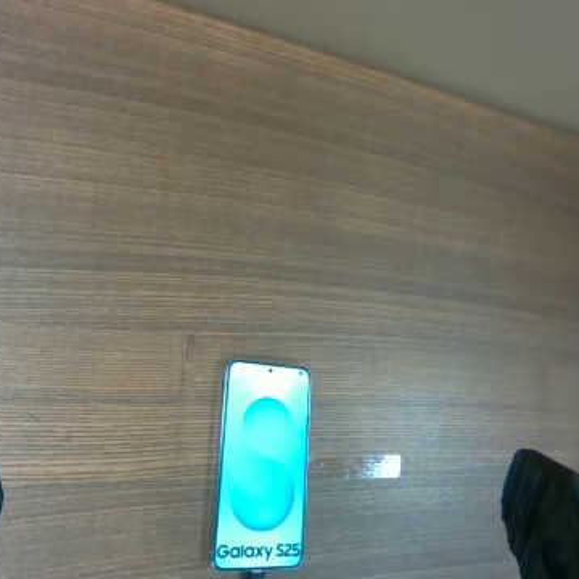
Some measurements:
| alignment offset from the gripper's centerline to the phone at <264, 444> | right by 0.004 metres; down by 0.200 metres |
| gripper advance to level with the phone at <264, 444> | 0.225 metres |
